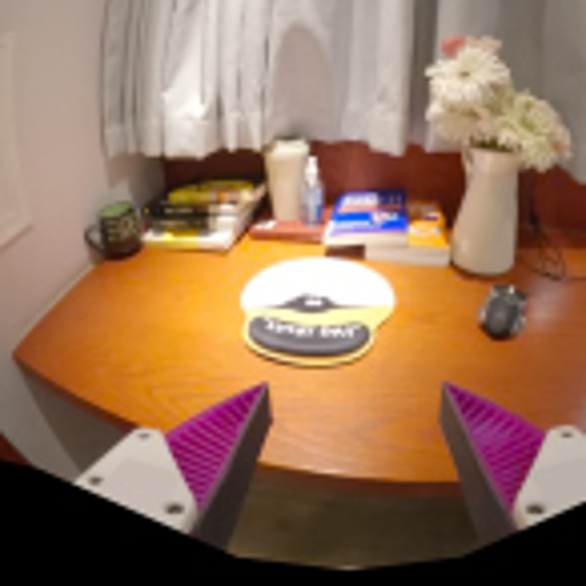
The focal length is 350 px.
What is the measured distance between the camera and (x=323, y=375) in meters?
0.413

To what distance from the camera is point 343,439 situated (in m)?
0.338

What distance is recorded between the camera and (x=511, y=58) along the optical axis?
18.68 inches

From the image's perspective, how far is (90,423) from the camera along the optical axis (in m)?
0.629

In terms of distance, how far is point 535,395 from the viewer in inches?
13.11

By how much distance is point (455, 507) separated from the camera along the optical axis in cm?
94.6

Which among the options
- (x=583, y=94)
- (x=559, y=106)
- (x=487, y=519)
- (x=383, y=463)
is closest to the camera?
(x=487, y=519)

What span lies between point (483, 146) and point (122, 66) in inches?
28.75

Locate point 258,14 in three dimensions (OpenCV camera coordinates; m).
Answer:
(-0.079, -0.457, 0.448)

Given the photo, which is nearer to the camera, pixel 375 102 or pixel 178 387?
pixel 178 387

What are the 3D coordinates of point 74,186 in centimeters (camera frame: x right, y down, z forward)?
(-45.2, -19.2, 57.9)

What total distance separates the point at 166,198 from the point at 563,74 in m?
0.877

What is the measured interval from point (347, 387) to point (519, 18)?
0.753m

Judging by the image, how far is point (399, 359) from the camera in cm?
42.0

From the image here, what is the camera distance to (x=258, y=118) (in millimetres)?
561

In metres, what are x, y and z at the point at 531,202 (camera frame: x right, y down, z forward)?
(0.538, -0.196, 0.646)

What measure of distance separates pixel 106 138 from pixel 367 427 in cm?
71.5

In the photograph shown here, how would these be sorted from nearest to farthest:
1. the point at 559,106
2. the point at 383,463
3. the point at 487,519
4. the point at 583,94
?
the point at 487,519 < the point at 383,463 < the point at 583,94 < the point at 559,106

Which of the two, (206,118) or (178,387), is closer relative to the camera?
(178,387)

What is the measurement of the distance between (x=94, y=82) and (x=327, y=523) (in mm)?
1371

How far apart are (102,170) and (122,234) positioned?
0.509 ft

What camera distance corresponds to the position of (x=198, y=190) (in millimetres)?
729

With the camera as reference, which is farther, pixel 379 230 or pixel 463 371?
pixel 379 230
